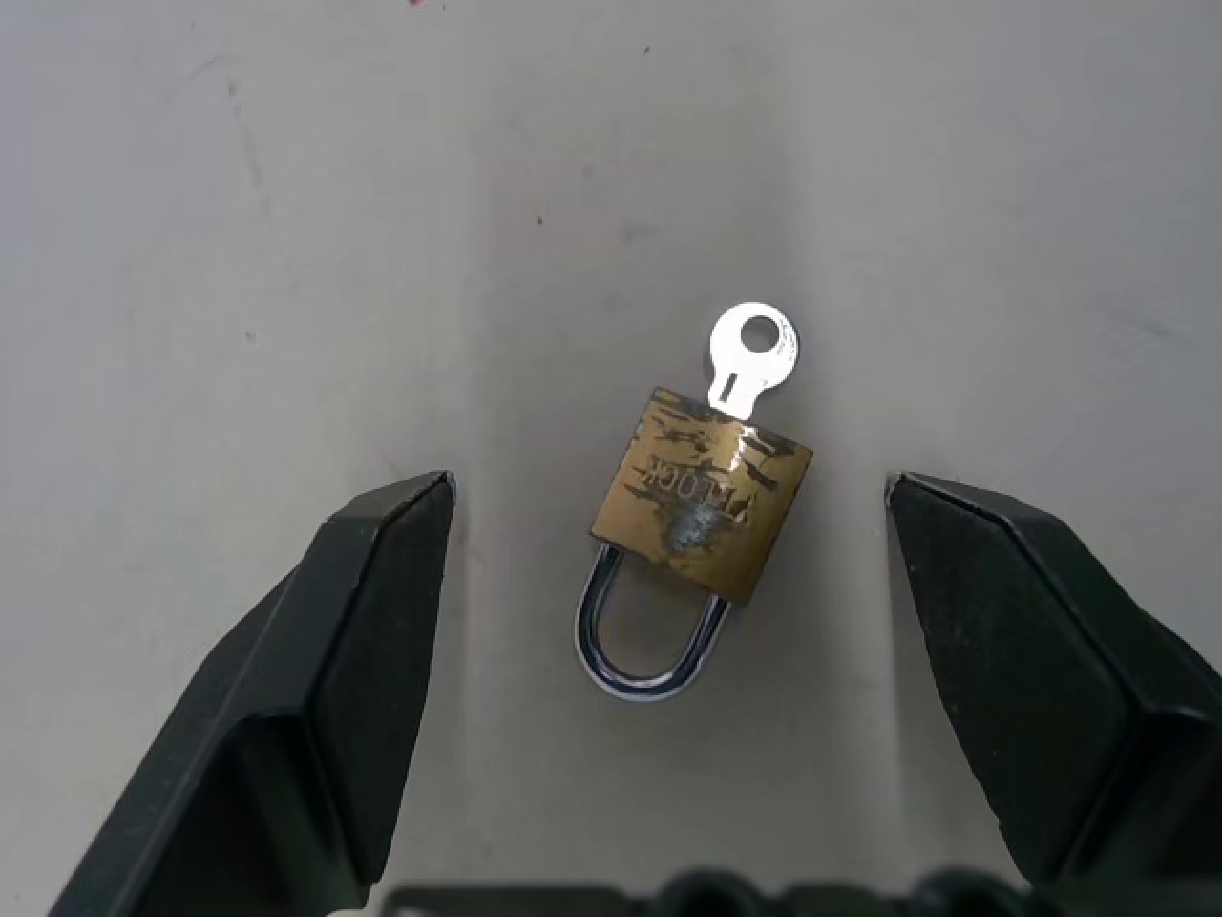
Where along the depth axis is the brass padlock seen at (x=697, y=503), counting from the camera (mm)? 96 mm
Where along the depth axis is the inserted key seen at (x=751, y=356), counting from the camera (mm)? 102 mm
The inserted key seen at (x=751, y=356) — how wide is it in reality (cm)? 1.1 cm
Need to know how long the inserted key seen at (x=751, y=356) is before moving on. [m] 0.016 m
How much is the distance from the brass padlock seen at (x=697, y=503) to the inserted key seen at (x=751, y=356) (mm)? 22 mm
